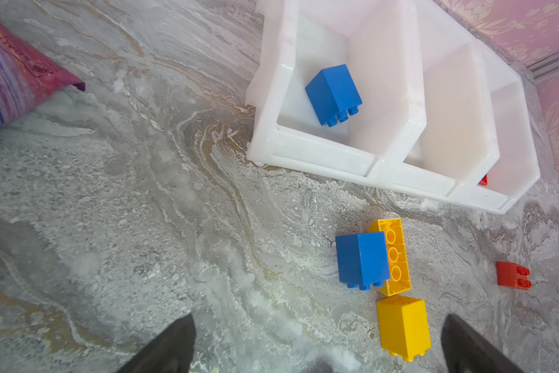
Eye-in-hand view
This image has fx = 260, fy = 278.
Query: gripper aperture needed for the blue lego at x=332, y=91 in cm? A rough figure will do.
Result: around 4 cm
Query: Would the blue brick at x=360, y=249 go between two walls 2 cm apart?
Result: no
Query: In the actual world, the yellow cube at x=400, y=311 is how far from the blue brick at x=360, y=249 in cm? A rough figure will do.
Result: around 7 cm
